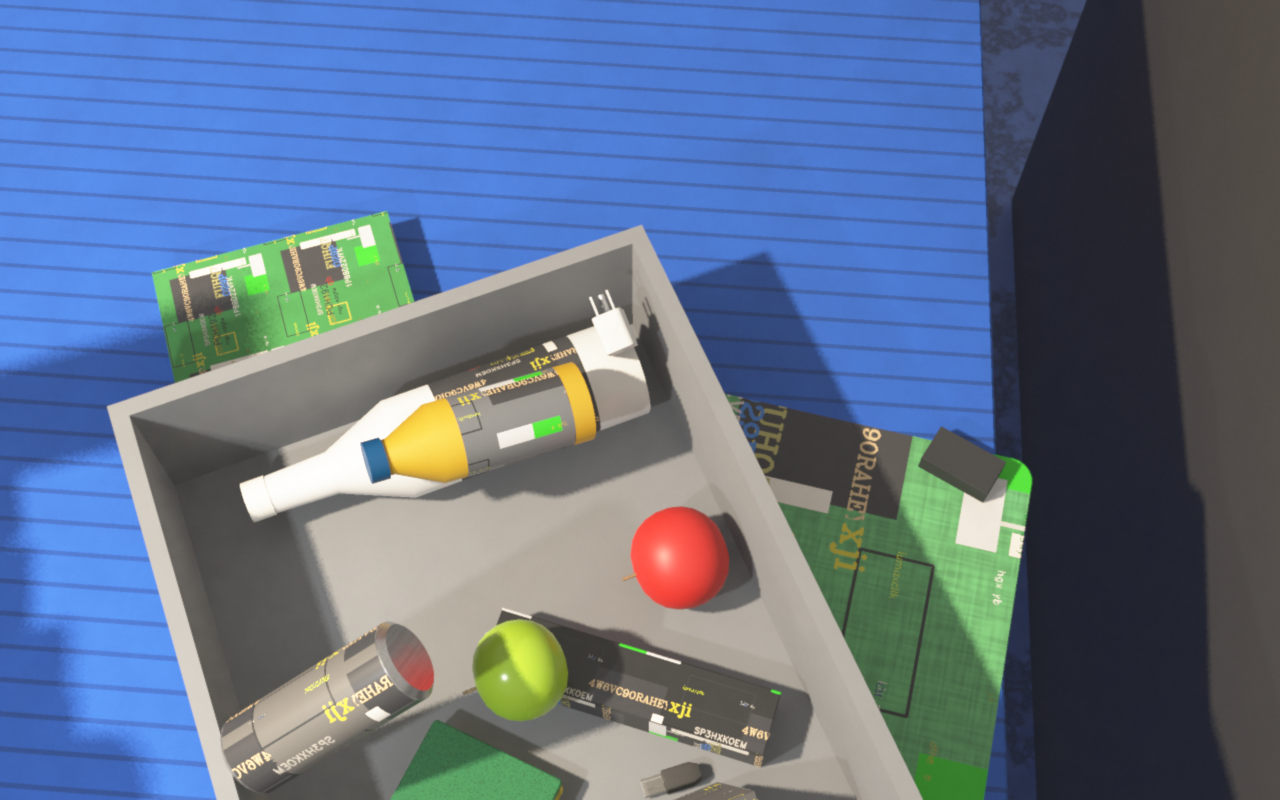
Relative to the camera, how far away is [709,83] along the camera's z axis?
1349mm

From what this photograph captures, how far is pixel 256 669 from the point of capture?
43.33 inches

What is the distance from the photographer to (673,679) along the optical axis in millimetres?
1063

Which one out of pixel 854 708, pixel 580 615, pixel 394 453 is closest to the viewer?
pixel 854 708

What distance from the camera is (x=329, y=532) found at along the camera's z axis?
3.771 ft

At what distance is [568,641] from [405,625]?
127 mm

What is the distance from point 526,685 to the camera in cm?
100.0

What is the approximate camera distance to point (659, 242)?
1.272 m

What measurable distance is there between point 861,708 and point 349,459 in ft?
1.332

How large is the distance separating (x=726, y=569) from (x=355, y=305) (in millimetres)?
365

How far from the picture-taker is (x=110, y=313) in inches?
48.81

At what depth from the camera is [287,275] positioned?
1221 mm

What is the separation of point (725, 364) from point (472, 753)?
367 mm

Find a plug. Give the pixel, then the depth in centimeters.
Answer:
(672,779), 105.1 centimeters

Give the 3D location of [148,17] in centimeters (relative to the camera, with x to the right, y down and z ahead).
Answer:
(-44.1, -34.3, 138.2)

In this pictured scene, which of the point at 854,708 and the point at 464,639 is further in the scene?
the point at 464,639

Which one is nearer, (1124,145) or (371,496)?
(371,496)

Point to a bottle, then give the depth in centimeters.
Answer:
[486,428], 105.0 centimeters

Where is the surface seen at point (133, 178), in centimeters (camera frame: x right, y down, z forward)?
(-42.8, -18.7, 130.1)
